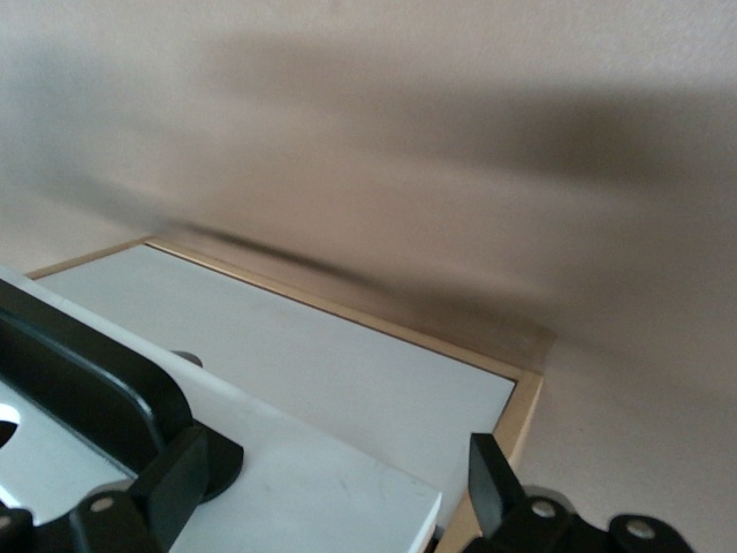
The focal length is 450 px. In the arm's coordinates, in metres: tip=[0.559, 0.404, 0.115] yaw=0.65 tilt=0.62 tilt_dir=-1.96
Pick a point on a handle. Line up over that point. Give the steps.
Handle: pixel (81, 369)
Where the gripper would land: (342, 440)
Offset right in the picture ~ -0.076 m
Offset up in the picture ~ 0.032 m
Picture right, in the arm's axes = (cos(yaw), sin(yaw)) = (cos(0.65), sin(0.65)) = (0.796, 0.605)
Picture up, in the arm's axes = (-sin(yaw), cos(yaw)) = (-0.605, 0.796)
Move = offset right * picture right + offset up * picture up = -0.076 * (0.796, 0.605) + 0.032 * (-0.605, 0.796) = (-0.080, -0.021) m
Goal = tip + move = (0.559, 0.404) + (-0.080, -0.021) = (0.479, 0.383) m
Distance to move = sqrt((-0.080)**2 + (-0.021)**2) = 0.083 m
Lined up before moving (within 0.02 m)? 0.083 >= 0.02, so no
